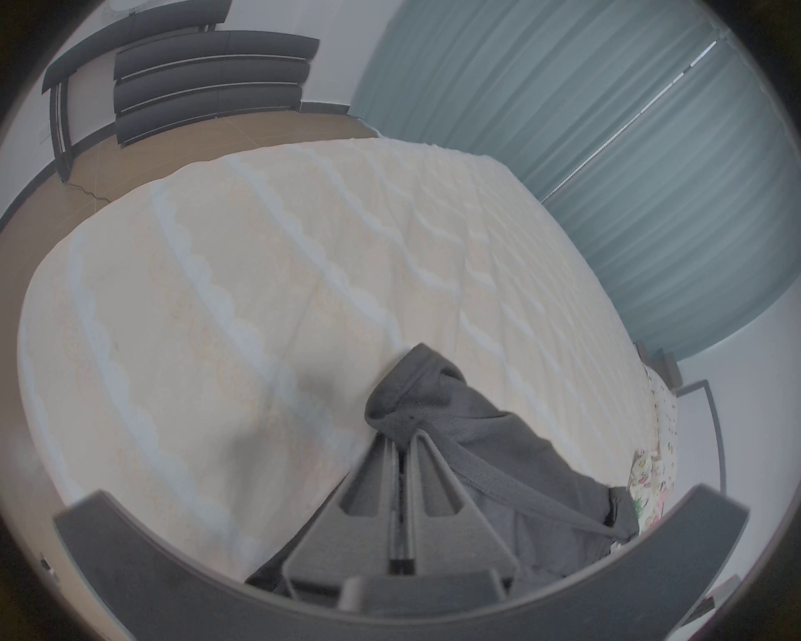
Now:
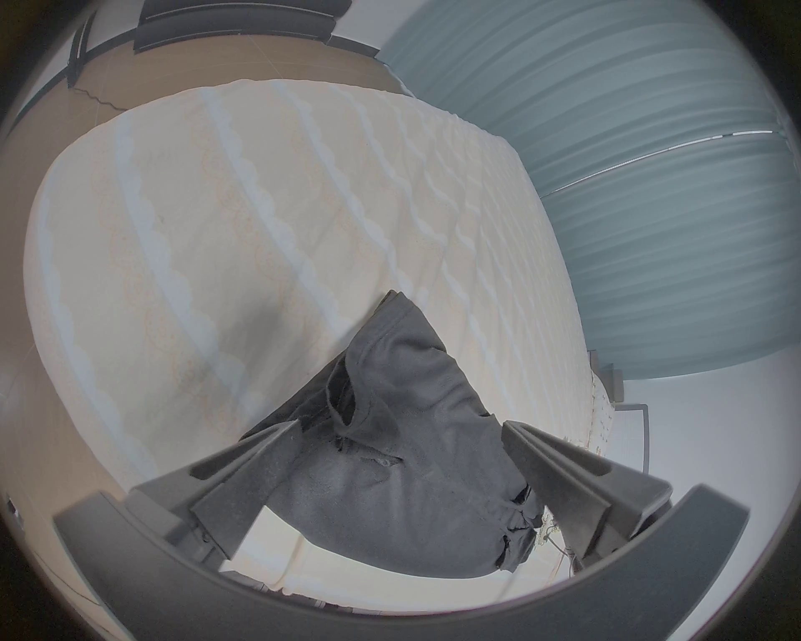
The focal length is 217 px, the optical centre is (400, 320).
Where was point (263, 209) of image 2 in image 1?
[221, 312]
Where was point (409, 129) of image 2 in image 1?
[387, 170]
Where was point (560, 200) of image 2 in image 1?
[562, 199]
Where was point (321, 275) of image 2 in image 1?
[302, 381]
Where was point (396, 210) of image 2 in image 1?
[389, 266]
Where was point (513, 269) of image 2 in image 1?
[541, 290]
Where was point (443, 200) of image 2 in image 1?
[444, 238]
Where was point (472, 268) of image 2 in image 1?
[497, 307]
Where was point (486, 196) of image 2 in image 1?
[489, 219]
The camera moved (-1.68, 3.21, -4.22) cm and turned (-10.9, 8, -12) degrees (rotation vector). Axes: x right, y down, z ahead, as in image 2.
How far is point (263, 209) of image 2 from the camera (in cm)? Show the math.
Same point in image 1: (221, 312)
Lens distortion: too large to triangulate
Depth ~ 12.7 cm
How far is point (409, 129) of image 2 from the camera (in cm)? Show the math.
Same point in image 1: (387, 170)
Lens distortion: too large to triangulate
Depth ~ 25.6 cm
